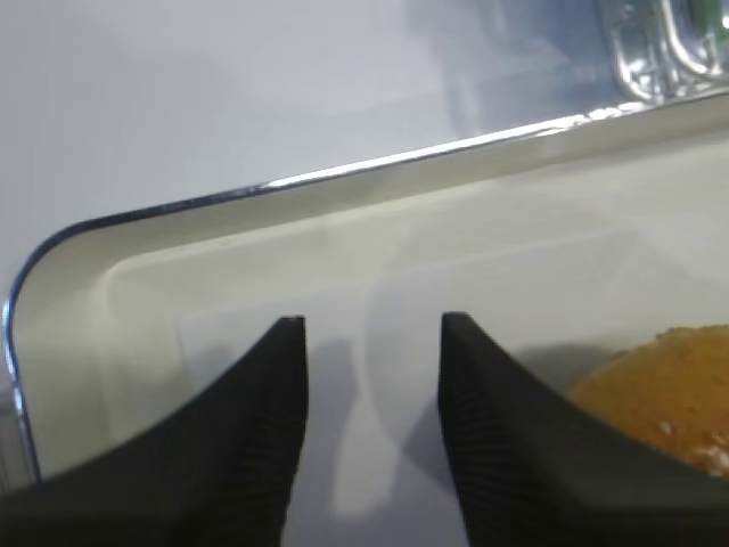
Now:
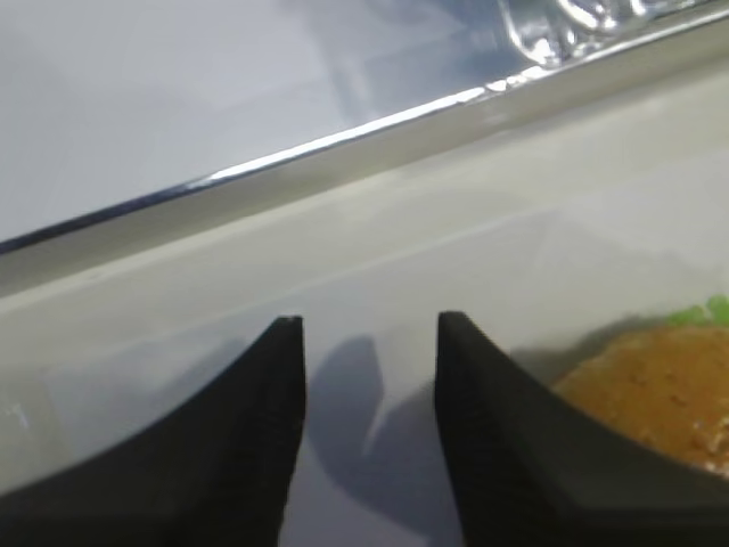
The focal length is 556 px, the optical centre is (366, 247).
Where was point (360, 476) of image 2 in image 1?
[430, 452]
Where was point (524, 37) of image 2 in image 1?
[633, 72]
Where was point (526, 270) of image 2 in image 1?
[603, 285]
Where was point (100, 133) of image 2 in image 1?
[243, 124]
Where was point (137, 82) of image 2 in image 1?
[278, 83]
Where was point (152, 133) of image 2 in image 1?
[285, 128]
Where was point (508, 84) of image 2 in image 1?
[608, 114]
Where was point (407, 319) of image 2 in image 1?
[488, 316]
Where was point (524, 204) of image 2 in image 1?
[608, 224]
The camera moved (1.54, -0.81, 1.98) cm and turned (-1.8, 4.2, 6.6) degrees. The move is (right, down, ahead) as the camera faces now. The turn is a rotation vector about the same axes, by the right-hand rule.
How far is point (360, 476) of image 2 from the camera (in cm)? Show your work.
In image 1: (430, 452)
Lens distortion: small
Corrected for the turn = (430, 452) rotated by (1.8, -4.2, -6.6) degrees = (410, 425)
Shift in y = 425 - 476 = -51 px
Pixels from centre = 425 - 247 = 178 px
Depth = (focal length * move down - pixels from centre * move ahead) / shift = (556 * (-0.81) - 178 * 1.98) / (-51) = (-450.36 - 352.44) / (-51) = -802.8 / (-51) = 15.7 cm
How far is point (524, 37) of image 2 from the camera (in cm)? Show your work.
In image 1: (633, 72)
Lens distortion: small
Corrected for the turn = (633, 72) rotated by (1.8, -4.2, -6.6) degrees = (565, 31)
Shift in x = 565 - 524 = 41 px
Pixels from centre = 565 - 366 = 199 px
Depth = (focal length * move right - pixels from centre * move ahead) / shift = (556 * 1.54 - 199 * 1.98) / 41 = (856.24 - 394.02) / 41 = 462.22 / 41 = 11.3 cm
